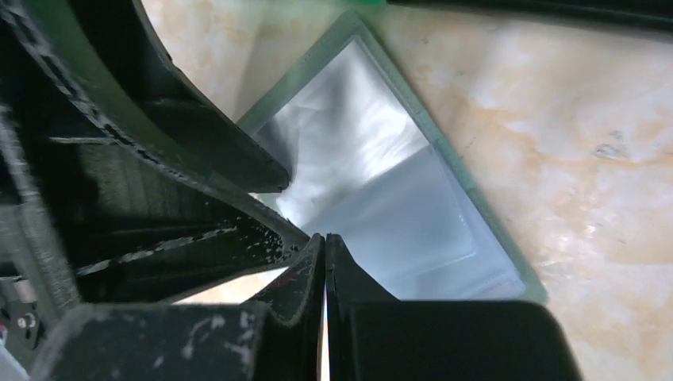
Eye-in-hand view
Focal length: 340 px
[request] between pixel (x=409, y=347) and pixel (x=324, y=213) which is further from camera
[reply] pixel (x=324, y=213)
[request] Of pixel (x=12, y=244) and pixel (x=578, y=343), which has the smaller depth?
[reply] pixel (x=12, y=244)
[request] please estimate depth for pixel (x=66, y=71)
Give it in inches.
[reply] 2.8
[request] Depth estimate for pixel (x=215, y=18), please. Give it in inches.
[reply] 7.9
[request] Quick sanity check: pixel (x=609, y=115) more than 2.3 inches out from the camera? Reply YES or NO.
[reply] YES.
